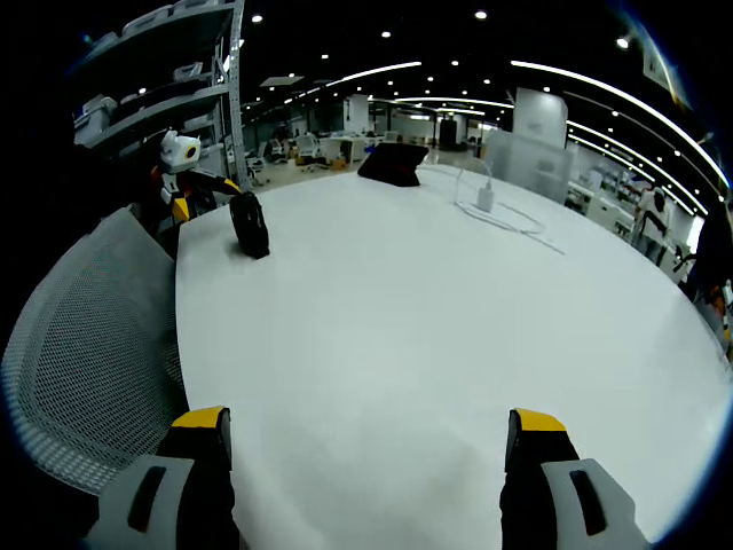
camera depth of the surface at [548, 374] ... 169 mm.
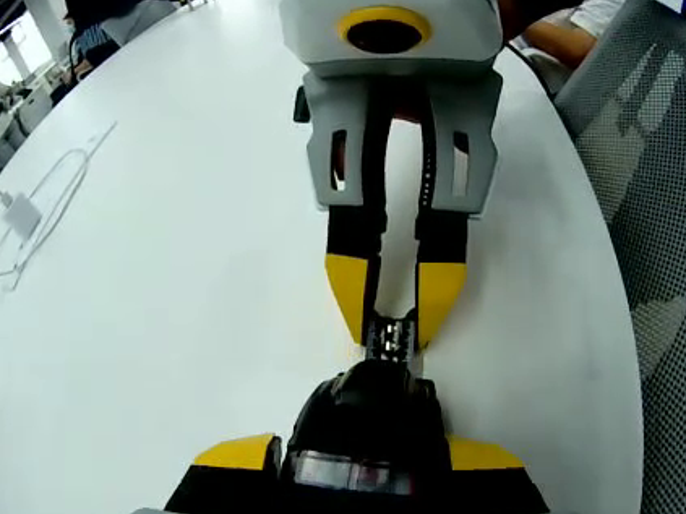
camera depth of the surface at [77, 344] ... 210 mm.
